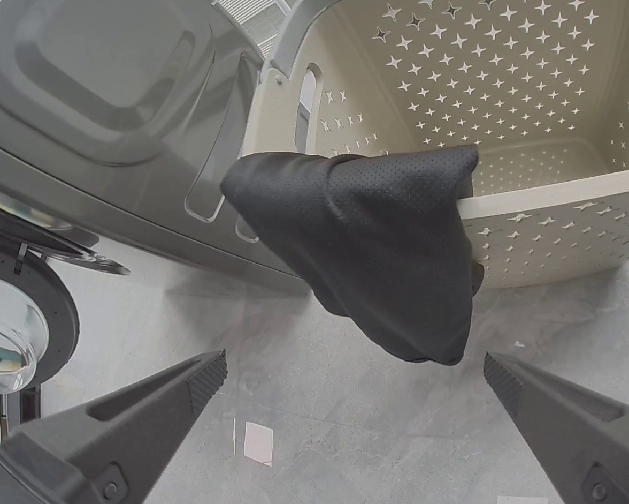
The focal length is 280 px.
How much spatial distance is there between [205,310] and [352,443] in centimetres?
46.7

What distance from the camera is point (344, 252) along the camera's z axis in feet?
0.386

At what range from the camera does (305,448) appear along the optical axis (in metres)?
0.449

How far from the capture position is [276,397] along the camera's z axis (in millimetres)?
510

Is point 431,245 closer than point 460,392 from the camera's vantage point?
Yes

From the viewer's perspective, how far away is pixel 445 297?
0.136 meters

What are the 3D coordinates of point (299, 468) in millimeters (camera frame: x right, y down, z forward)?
(-37, 394, 444)

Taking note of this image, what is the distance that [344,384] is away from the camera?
1.458 ft

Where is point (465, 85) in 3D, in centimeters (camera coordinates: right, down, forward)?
(18.9, -20.9, 28.1)

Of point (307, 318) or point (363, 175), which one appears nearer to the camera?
point (363, 175)

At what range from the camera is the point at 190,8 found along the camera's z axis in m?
0.288

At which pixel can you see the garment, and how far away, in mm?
(367, 245), 109 mm

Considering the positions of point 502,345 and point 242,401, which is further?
point 242,401

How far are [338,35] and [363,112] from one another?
0.095 metres

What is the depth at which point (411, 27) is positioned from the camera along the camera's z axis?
22.3cm

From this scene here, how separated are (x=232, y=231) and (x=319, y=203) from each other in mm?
282

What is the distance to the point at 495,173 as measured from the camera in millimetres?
382

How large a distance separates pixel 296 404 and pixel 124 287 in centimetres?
91.7
